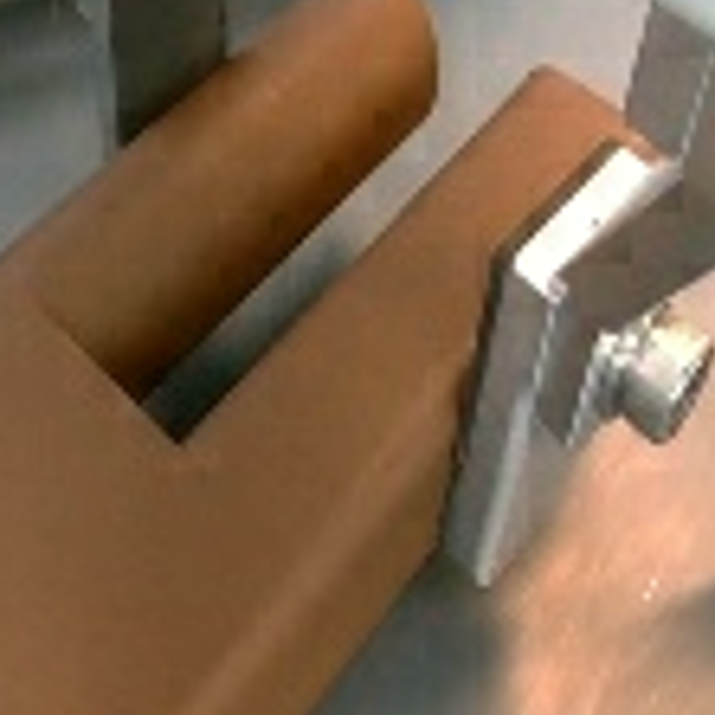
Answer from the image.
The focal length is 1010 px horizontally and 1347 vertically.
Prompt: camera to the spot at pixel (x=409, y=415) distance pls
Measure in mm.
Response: 132

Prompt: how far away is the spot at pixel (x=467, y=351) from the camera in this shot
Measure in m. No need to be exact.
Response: 0.14

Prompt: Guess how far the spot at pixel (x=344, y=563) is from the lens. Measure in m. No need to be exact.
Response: 0.12

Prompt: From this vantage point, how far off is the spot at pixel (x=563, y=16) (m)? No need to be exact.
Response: 0.23

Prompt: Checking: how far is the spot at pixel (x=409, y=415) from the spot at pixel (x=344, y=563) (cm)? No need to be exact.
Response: 2

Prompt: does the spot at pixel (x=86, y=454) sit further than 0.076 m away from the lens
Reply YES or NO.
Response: YES.

